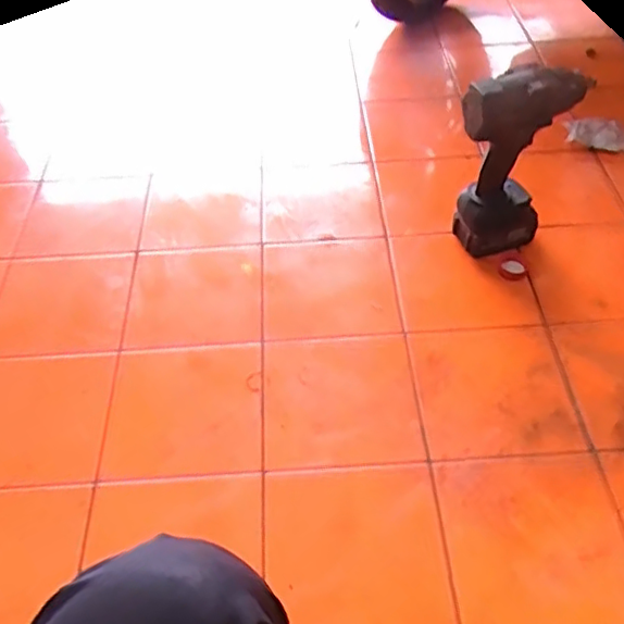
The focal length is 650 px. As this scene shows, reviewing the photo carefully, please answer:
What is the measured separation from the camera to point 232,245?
106.8 centimetres

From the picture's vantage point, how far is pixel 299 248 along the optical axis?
1017mm

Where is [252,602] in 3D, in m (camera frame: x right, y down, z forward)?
(-0.029, 0.144, 0.323)

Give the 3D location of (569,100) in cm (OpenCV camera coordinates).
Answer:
(33.3, -27.4, 84.5)

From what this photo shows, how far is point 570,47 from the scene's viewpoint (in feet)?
4.660

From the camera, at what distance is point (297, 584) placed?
2.279ft

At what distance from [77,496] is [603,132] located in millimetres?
1050

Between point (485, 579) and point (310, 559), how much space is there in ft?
0.618

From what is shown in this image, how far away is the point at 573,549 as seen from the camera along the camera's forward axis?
709 mm

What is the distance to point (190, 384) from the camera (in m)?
0.858

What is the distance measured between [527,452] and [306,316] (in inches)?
13.38

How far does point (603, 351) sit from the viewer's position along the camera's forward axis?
885 mm

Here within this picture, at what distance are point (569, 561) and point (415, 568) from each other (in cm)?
16.5

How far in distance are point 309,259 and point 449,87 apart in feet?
2.212

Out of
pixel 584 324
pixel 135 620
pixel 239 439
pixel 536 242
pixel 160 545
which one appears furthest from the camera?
pixel 536 242

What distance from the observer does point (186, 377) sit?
0.869m

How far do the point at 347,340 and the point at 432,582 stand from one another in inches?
13.01

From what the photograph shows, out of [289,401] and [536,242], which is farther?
[536,242]

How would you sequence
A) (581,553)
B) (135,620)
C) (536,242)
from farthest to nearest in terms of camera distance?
1. (536,242)
2. (581,553)
3. (135,620)

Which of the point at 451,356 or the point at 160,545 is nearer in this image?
the point at 160,545

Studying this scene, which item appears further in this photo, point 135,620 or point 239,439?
point 239,439

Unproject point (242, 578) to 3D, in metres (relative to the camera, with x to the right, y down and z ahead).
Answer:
(-0.036, 0.139, 0.339)

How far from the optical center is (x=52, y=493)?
31.05 inches
